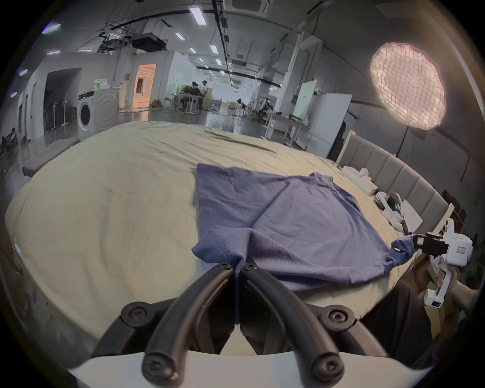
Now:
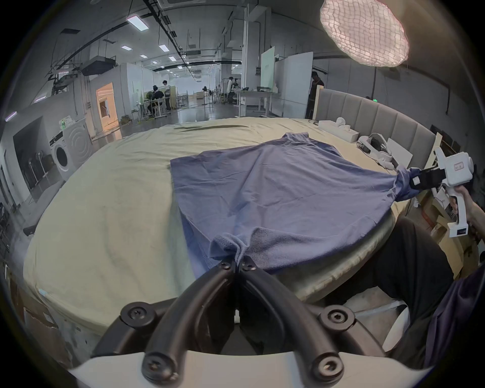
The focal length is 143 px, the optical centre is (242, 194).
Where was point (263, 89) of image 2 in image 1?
[294, 118]
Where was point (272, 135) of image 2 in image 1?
[299, 170]
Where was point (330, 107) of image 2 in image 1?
[356, 155]
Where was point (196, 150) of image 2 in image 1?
[223, 163]
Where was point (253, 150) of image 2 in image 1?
[281, 181]
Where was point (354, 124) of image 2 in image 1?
[376, 177]
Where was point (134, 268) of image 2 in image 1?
[131, 279]
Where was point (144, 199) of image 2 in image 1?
[158, 199]
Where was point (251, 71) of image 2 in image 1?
[288, 98]
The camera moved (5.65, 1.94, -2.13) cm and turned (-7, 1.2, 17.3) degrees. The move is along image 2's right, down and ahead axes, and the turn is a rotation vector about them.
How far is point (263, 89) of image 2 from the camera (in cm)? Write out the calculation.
In image 1: (294, 118)
Lens distortion: too large to triangulate
Depth ~ 308.6 cm
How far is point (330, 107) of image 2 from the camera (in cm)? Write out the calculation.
In image 1: (356, 155)
Lens distortion: too large to triangulate
Depth ~ 98.0 cm
